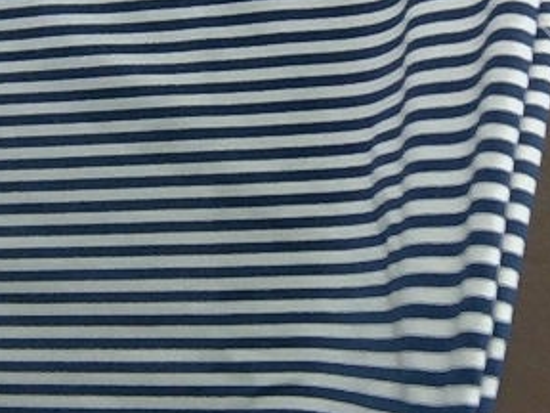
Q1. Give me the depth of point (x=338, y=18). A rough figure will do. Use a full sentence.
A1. Point (x=338, y=18) lies at roughly 22cm from the camera.

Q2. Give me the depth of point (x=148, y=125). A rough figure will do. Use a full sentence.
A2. Point (x=148, y=125) lies at roughly 23cm from the camera.

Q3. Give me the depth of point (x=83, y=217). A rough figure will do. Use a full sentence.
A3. Point (x=83, y=217) lies at roughly 23cm from the camera.

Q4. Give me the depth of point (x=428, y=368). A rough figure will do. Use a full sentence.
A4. Point (x=428, y=368) lies at roughly 18cm from the camera.

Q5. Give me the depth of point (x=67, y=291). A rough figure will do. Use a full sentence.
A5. Point (x=67, y=291) lies at roughly 23cm from the camera.

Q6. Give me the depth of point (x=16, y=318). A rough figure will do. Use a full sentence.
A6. Point (x=16, y=318) lies at roughly 24cm from the camera.

